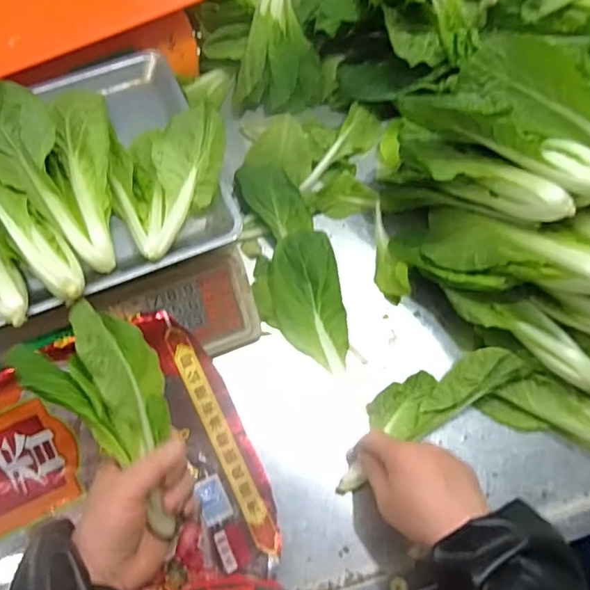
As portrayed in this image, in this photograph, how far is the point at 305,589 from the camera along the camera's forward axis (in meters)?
0.503

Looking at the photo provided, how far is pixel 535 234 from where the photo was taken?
0.524 m

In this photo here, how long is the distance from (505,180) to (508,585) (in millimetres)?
323

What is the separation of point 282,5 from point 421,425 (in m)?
0.519

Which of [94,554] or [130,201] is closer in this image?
[94,554]

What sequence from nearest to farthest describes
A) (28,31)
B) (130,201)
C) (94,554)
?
(94,554), (130,201), (28,31)

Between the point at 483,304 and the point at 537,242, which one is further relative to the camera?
the point at 483,304

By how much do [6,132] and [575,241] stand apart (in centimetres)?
51.9

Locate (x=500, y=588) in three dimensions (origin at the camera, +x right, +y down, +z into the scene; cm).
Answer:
(13.2, 19.3, 39.9)

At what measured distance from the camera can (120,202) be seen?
49.6 cm

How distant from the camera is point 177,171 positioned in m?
0.499

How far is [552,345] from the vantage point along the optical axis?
1.824 ft

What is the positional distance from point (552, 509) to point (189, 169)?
45.7 centimetres

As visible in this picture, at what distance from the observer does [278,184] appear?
0.630 metres

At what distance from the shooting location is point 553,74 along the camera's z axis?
1.620 ft

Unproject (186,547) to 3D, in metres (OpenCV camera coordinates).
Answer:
(-0.101, 0.226, 0.500)

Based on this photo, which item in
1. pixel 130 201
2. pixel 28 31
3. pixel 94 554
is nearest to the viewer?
pixel 94 554

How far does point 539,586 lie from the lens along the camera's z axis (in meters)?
0.397

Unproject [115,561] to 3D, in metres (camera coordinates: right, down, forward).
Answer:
(-0.123, 0.181, 0.372)

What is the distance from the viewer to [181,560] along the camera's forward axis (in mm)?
494

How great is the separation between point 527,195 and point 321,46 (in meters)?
0.320

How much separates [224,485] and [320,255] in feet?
0.817
